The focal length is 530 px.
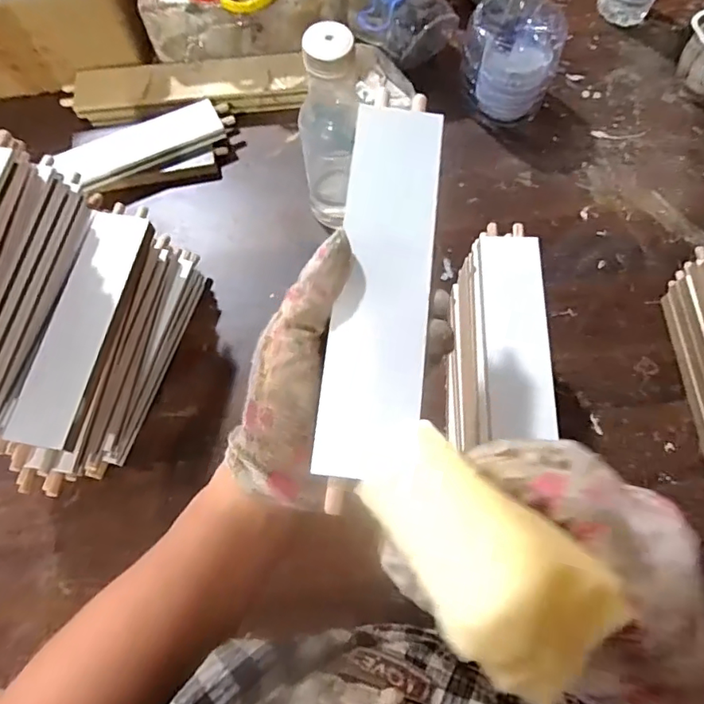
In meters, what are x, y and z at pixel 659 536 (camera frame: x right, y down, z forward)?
(0.112, 0.067, 0.191)

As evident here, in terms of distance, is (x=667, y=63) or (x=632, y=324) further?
(x=667, y=63)

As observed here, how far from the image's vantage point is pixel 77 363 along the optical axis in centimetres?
40.2

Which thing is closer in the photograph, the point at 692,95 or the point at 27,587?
the point at 27,587

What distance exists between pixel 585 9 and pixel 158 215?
596 mm

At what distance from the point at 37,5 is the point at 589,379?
673 mm

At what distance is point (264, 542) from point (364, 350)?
10.6 cm

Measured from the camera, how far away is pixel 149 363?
1.608ft

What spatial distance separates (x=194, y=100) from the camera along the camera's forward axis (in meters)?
0.608

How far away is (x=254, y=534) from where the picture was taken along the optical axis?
26.1 centimetres

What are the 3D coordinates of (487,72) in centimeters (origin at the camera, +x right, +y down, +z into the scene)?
(15.1, -31.0, 58.2)

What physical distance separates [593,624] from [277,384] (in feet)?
0.496

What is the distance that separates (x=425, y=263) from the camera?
0.859 ft

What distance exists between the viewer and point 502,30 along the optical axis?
0.555 meters

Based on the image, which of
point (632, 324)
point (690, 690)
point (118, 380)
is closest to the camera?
point (690, 690)

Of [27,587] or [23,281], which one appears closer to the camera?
[23,281]

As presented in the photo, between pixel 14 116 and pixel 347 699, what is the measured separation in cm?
74.1

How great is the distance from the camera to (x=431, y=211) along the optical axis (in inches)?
10.56

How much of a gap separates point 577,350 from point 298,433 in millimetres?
384

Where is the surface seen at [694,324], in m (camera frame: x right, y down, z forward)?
(0.324, -0.026, 0.492)

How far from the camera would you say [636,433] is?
0.500 meters

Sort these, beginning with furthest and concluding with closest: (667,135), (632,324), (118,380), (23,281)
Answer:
1. (667,135)
2. (632,324)
3. (118,380)
4. (23,281)

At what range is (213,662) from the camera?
0.812 ft
